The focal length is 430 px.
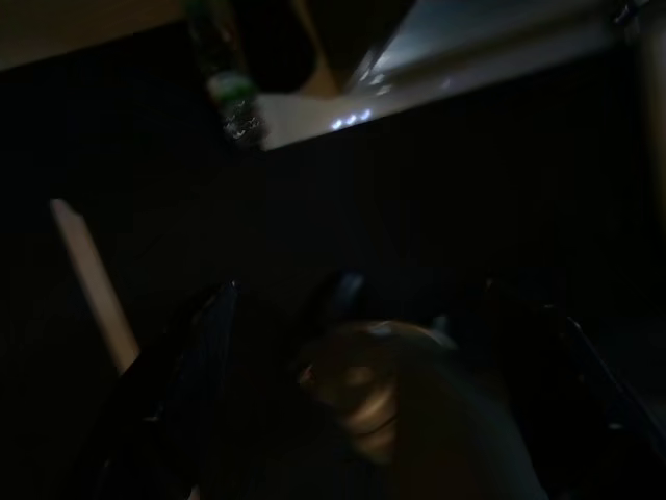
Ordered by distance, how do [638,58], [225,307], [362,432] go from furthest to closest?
[638,58]
[362,432]
[225,307]

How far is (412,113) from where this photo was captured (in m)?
0.613

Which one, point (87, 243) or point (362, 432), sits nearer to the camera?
point (362, 432)

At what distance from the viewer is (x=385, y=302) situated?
62.1 centimetres

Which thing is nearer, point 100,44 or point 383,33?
point 383,33

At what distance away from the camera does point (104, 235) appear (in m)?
0.550

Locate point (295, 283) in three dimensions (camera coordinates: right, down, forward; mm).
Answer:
(-62, 48, 602)

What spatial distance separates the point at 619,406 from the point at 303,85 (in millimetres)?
567

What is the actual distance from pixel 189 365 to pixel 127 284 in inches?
21.61

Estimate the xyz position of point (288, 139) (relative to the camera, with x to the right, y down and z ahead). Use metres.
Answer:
(-0.068, -0.151, 0.577)

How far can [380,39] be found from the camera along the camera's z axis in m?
0.385

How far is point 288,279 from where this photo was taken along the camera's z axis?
0.600 metres

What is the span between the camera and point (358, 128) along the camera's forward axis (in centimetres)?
59.9

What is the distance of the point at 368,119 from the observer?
1.971 feet

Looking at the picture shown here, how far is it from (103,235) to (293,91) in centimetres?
31.4

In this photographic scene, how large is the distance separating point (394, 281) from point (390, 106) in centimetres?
25.1

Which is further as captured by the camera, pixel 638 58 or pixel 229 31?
pixel 638 58

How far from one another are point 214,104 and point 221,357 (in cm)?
48.9

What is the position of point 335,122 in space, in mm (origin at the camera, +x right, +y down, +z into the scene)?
(-4, -177, 590)

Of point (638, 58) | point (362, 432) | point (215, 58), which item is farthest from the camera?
point (638, 58)

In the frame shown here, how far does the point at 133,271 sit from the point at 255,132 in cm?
24.4

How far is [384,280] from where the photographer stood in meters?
0.620

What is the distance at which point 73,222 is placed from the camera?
54.2cm
